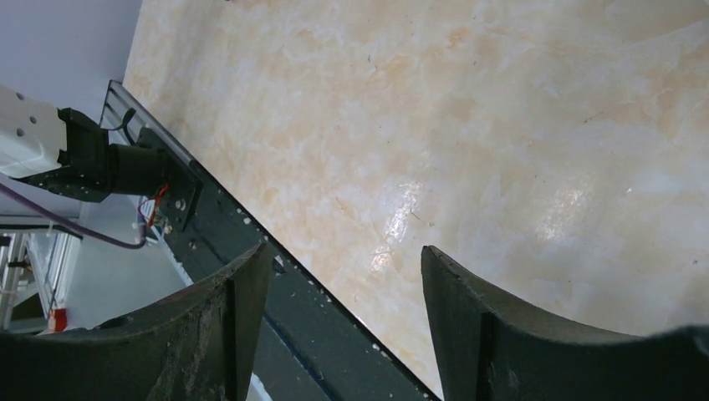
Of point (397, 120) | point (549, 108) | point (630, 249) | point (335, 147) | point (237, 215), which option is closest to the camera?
point (630, 249)

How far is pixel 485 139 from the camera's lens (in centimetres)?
21.9

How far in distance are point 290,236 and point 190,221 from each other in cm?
17.9

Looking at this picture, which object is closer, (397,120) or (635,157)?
(635,157)

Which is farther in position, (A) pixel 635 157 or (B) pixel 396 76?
(B) pixel 396 76

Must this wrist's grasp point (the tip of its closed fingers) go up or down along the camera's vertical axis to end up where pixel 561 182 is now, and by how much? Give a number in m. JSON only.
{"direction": "up", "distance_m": 0.031}

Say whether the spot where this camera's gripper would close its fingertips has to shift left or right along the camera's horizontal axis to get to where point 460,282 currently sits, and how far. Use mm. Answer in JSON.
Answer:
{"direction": "right", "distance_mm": 33}

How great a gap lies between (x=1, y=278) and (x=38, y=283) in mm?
268

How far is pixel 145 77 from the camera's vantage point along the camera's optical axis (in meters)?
0.562

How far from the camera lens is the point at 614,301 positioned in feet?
0.574

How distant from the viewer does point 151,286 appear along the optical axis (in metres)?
0.488

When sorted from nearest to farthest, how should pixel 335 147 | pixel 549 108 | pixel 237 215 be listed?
1. pixel 549 108
2. pixel 335 147
3. pixel 237 215

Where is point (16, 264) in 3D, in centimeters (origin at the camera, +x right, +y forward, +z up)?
(-98.6, 104.1, -17.9)

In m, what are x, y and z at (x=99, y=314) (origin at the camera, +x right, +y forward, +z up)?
(-0.438, 0.611, -0.191)

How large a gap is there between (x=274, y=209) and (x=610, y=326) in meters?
0.268

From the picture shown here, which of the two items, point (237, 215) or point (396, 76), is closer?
point (396, 76)

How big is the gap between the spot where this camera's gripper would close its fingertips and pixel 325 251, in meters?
0.151

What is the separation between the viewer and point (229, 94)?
1.328 ft

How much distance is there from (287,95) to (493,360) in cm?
31.2

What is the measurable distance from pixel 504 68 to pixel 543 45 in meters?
0.023

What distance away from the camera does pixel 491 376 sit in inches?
2.97

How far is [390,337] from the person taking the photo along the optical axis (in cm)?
25.4

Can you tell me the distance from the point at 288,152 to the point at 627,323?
0.274 metres

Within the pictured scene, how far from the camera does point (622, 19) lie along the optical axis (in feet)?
0.587

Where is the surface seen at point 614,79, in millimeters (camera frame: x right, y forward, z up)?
(131, 180, 62)

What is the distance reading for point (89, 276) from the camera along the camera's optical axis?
65.9cm

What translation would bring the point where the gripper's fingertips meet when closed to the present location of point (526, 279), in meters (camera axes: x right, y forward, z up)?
(0.100, 0.052, -0.022)
